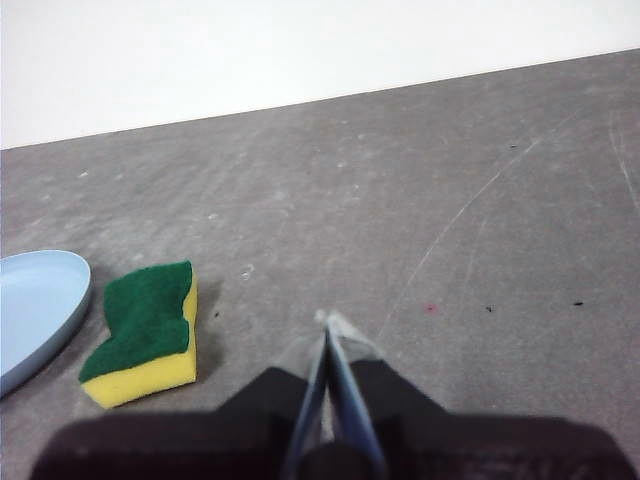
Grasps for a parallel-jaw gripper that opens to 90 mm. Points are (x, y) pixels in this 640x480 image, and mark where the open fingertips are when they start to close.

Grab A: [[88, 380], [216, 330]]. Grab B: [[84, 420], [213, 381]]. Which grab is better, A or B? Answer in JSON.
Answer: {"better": "A", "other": "off_balance"}

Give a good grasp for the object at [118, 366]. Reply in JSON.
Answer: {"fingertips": [[104, 335], [208, 301]]}

